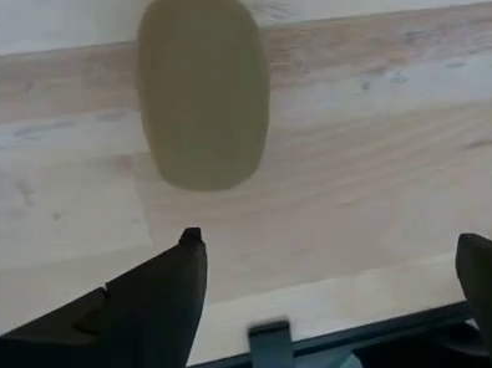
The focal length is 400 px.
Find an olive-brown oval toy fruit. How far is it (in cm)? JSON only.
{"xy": [203, 67], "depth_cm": 16.7}
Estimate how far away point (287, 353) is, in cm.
24.2
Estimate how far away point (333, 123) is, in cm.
19.2
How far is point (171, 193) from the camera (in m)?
0.189
